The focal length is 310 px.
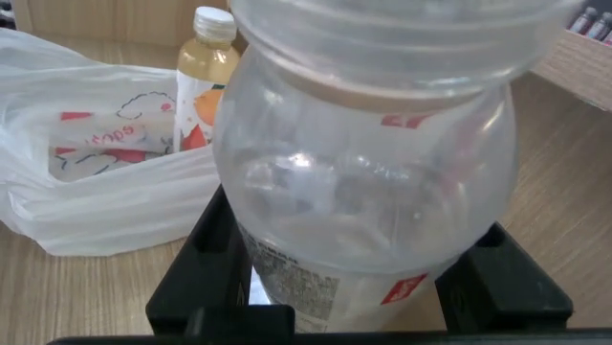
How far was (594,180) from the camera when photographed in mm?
303

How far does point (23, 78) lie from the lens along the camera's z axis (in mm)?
267

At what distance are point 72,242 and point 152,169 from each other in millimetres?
92

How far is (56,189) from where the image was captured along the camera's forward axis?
22.5 centimetres

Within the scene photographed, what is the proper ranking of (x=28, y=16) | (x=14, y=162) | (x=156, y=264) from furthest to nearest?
(x=28, y=16) → (x=156, y=264) → (x=14, y=162)

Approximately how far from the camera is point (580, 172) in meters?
0.312

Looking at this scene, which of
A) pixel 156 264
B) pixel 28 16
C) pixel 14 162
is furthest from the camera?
pixel 28 16

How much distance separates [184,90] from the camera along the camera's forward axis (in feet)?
1.063

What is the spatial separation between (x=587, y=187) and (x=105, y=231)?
0.450m

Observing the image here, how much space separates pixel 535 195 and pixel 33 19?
2.678ft

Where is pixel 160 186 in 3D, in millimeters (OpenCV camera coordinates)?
(-124, 13, 267)

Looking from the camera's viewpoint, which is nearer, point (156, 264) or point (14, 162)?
point (14, 162)

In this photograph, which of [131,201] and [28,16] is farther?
[28,16]

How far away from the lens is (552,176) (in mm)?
332

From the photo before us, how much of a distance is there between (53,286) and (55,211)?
6.6 centimetres

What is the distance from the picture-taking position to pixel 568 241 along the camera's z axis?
324mm

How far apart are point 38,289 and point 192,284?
0.258 metres

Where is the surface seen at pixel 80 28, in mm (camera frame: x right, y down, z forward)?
(-418, -266, 580)

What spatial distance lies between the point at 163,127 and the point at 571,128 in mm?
452

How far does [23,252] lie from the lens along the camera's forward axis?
26.2 cm

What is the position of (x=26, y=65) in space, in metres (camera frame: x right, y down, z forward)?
(-0.237, -0.090, 0.265)

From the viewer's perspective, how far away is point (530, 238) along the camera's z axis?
1.160 ft

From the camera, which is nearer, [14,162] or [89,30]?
[14,162]
